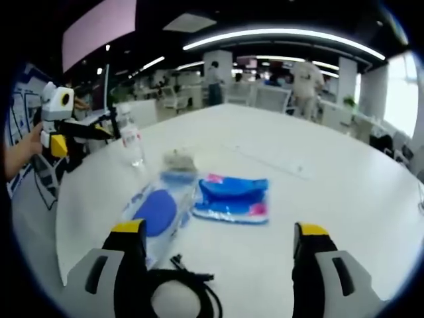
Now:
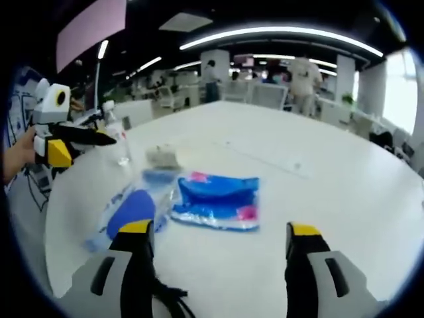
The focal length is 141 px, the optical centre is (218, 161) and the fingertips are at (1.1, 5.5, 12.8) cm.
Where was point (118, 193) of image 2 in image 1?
[137, 193]
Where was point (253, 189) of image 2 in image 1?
[263, 189]
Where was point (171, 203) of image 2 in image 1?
[192, 201]
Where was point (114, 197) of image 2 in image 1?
[134, 196]
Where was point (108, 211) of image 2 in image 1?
[129, 209]
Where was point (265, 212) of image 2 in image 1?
[273, 208]
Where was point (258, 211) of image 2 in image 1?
[267, 207]
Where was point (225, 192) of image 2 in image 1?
[239, 192]
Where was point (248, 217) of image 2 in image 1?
[258, 213]
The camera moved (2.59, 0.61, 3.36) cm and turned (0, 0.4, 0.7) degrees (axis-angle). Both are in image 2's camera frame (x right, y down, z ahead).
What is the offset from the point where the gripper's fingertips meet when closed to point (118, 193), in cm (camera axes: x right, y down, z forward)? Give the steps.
Same point in image 1: (137, 193)
Lens distortion: too large to triangulate
Depth ≈ 23.5 cm
Right of the camera ≈ -21.0 cm
Down from the camera ≈ 6.8 cm
Offset = (right, down, depth) − fingertips = (-21.0, 6.8, 23.5) − (1.1, 5.5, 12.8) = (-22.1, 1.3, 10.7) cm
Is that point where the fingertips would close? no
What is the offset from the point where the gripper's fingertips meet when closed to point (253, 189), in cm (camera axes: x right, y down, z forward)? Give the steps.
Same point in image 1: (263, 189)
Lens distortion: small
With the camera's turn undone = (263, 189) rotated by (0, -0.4, -0.7) degrees = (262, 188)
Parallax in x = 262 − 253 = 9 px, too small to triangulate
Depth ≈ 19.7 cm
Right of the camera ≈ 5.1 cm
Down from the camera ≈ 4.1 cm
Offset = (right, down, depth) − fingertips = (5.1, 4.1, 19.7) − (1.1, 5.5, 12.8) = (4.0, -1.4, 6.9) cm
Is that point where the fingertips would close? no
